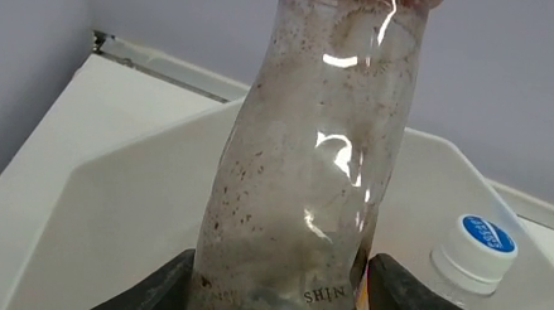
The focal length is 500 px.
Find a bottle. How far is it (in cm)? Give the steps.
Pixel: (475, 255)
Opposite edges: (441, 242), (500, 281)
Size in pixels = sqrt((500 - 441)^2 + (281 - 242)^2) = 71 px
Real size: about 3.3 cm
Distance from the camera = focal length * real size / size in pixels = 500 * 3.3 / 71 = 23.2 cm
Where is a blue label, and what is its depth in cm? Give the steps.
Pixel: (480, 229)
Opposite edges: (464, 218), (513, 250)
Size in pixels = sqrt((513 - 464)^2 + (250 - 218)^2) = 59 px
Real size: about 2.6 cm
Distance from the camera = focal length * real size / size in pixels = 500 * 2.6 / 59 = 22.0 cm
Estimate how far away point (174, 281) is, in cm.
12.0
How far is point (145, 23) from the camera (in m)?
0.55
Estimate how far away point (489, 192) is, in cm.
22.5
